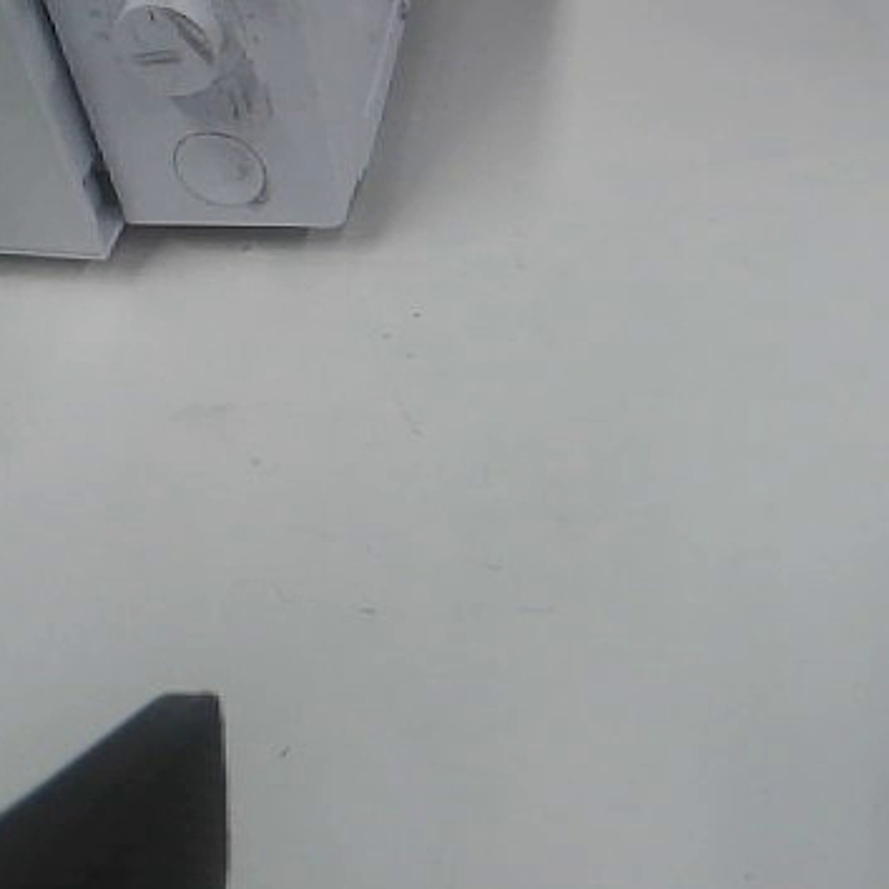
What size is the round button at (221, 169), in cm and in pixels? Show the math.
True size ≈ 3.5 cm
Endpoints: (177, 169), (264, 169)
Size in the image = 264 - 177 = 87 px
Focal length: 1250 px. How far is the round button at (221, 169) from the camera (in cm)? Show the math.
Distance = focal length · true size / size in the image = 1250 · 3.5 / 87 = 50.3 cm
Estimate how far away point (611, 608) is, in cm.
42.0
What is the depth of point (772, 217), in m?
0.553
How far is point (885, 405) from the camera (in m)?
0.480
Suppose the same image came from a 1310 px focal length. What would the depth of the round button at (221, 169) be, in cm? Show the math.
Distance = focal length · true size / size in the image = 1310 · 3.5 / 87 = 52.7 cm
